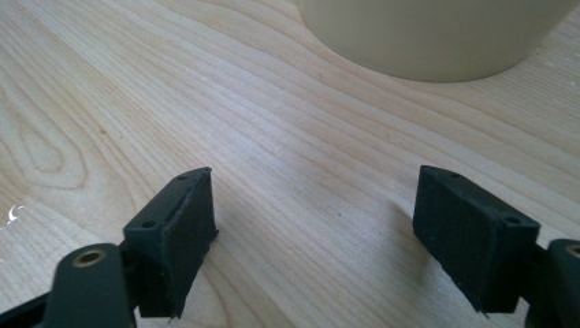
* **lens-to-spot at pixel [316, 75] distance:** 14 cm
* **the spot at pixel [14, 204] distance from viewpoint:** 11 cm
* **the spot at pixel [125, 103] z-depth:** 13 cm
